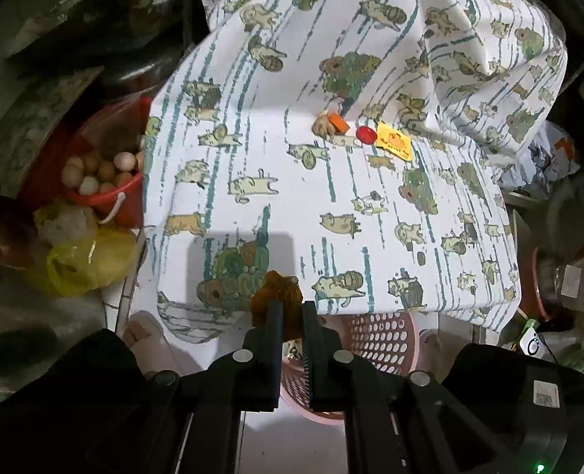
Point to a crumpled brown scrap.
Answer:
[274, 293]

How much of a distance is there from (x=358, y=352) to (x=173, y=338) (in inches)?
15.66

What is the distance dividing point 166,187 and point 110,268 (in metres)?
0.25

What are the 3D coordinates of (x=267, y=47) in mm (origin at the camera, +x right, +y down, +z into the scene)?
(-25, -203, 212)

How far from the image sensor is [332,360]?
2.90 inches

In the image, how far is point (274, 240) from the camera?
23.6 cm

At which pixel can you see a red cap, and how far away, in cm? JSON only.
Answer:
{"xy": [367, 134], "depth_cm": 31.8}

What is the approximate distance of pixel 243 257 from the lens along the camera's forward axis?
22.3 centimetres

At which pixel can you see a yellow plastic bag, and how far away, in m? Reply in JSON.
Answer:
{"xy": [85, 264], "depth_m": 0.285}

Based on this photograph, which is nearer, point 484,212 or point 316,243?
point 316,243

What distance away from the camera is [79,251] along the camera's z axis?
10.74 inches

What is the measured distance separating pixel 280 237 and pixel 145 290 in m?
0.40

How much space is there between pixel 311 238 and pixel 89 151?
17.17 inches

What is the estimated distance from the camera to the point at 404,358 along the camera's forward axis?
352mm

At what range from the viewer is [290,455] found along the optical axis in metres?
0.41

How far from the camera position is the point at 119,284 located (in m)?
0.43

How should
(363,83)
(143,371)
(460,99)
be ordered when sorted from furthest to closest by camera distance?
1. (143,371)
2. (460,99)
3. (363,83)

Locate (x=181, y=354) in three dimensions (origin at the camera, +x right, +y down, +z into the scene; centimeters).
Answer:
(-23.5, 25.0, 45.4)

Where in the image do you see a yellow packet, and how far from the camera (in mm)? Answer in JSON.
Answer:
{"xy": [394, 142], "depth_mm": 321}

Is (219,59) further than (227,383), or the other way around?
(219,59)

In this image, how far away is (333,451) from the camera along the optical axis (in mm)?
431
